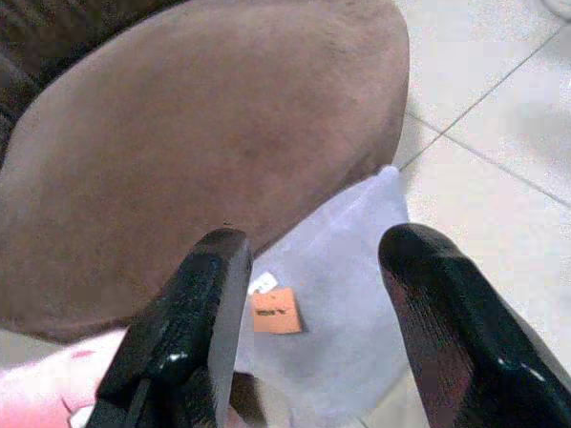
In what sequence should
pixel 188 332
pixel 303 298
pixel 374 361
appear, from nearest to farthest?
pixel 188 332 → pixel 303 298 → pixel 374 361

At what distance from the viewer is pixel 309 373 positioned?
16.98 inches

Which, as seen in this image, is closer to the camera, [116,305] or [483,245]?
[116,305]

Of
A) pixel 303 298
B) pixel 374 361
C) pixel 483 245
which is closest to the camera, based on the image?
pixel 303 298

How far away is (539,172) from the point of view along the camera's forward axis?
31.21 inches

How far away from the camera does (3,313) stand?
0.479m

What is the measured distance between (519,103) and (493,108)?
5.8 centimetres

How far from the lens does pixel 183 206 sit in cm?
45.0

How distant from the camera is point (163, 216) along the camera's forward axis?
450 mm

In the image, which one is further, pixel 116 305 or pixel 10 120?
pixel 10 120

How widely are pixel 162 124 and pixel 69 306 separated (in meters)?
0.251

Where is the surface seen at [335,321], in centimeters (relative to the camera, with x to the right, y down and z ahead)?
(5.3, 11.5, 41.3)

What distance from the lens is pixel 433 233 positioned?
0.092 m

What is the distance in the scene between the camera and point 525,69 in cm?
91.6

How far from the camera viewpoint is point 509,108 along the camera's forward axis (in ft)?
2.890

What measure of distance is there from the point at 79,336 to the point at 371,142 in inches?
17.18

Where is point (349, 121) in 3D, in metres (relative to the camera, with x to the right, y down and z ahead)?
(0.080, -0.115, 0.478)

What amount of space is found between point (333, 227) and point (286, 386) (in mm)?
190

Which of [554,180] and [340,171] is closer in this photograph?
[340,171]

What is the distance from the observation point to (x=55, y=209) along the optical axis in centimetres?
49.2

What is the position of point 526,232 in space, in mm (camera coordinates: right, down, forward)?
(466, 35, 741)

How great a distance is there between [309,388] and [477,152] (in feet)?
2.153

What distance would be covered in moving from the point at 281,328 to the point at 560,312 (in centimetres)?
55.6
